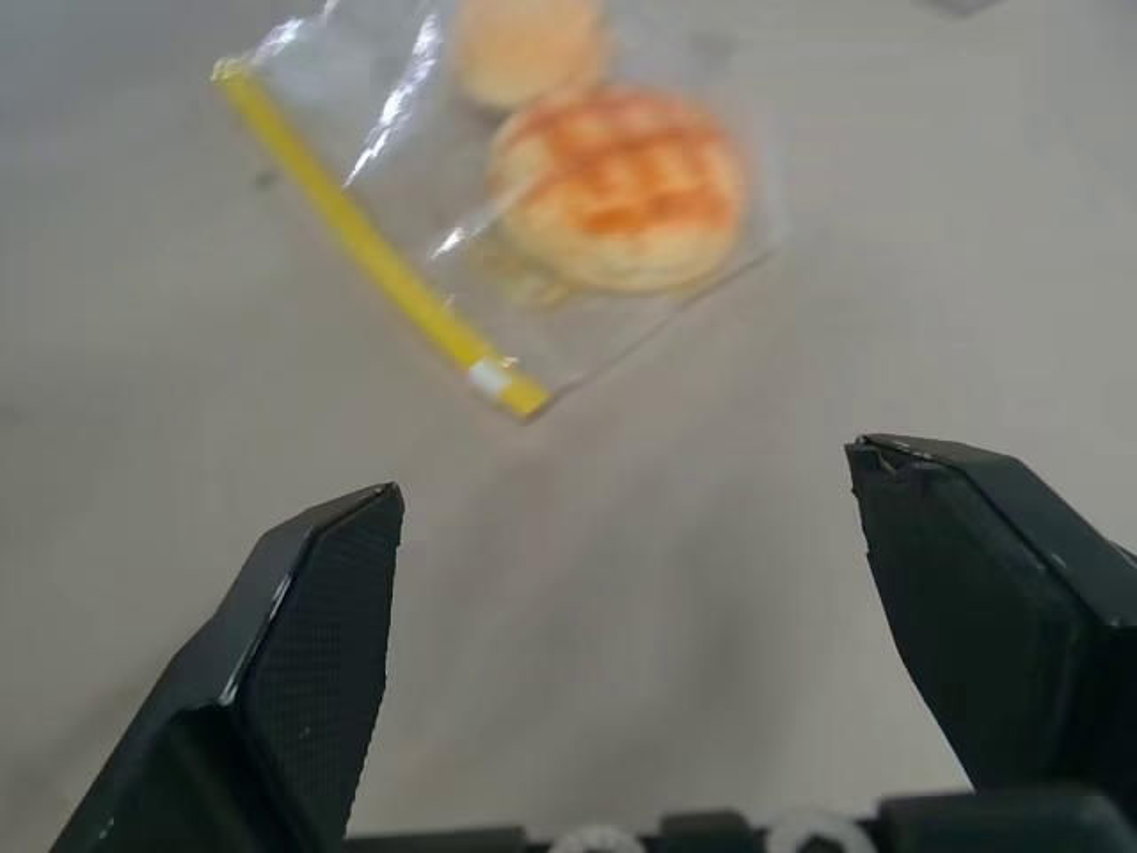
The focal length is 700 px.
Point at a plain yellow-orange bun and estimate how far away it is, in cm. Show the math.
Location: (617, 182)
Endpoints: (488, 169), (745, 206)
Apparent span = √((745 - 488)² + (206 - 169)²) = 260 px
Physical span ≈ 8.2 cm
Depth = focal length · physical span / apparent span = 700 · 8.2 / 260 = 22.1 cm
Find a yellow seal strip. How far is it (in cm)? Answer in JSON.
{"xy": [491, 372], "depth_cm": 19.6}
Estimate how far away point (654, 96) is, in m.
0.237
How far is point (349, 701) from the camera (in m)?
0.077
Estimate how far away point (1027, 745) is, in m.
0.063
